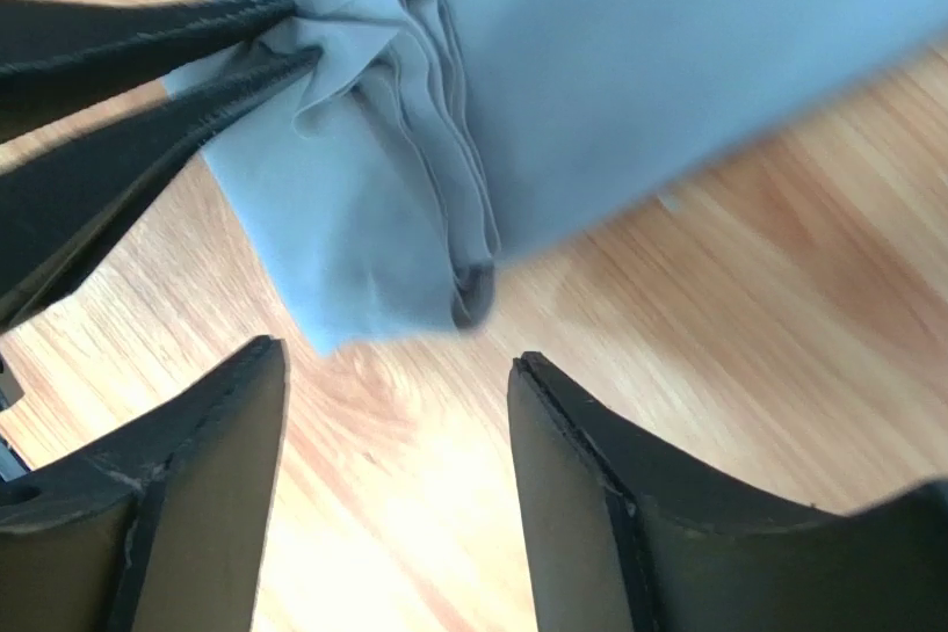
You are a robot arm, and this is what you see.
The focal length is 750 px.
(1) Is the grey cloth located at (578, 16) left or right of the robot hand? Tell me briefly.
Solution: Right, I think.
(2) How far must I push the gripper forward so the fingertips line up with the grey cloth located at (578, 16)? Tell me briefly.
Solution: The grey cloth located at (578, 16): 4.1 centimeters.
